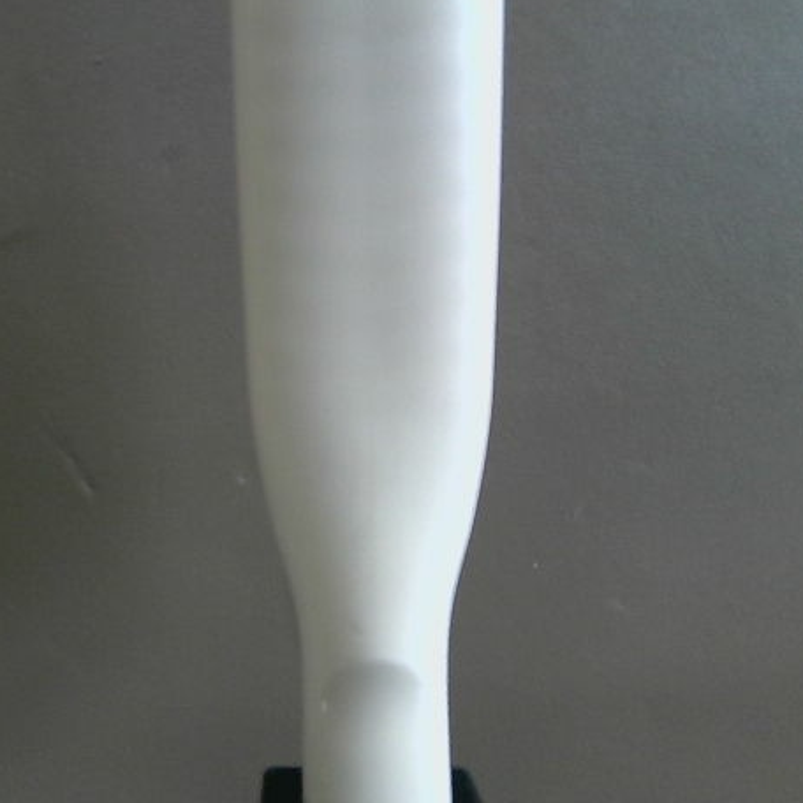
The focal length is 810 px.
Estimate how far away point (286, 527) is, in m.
0.120
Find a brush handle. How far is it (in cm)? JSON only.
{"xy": [368, 58], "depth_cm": 10.9}
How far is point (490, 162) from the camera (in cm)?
11.8
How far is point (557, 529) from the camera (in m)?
0.226
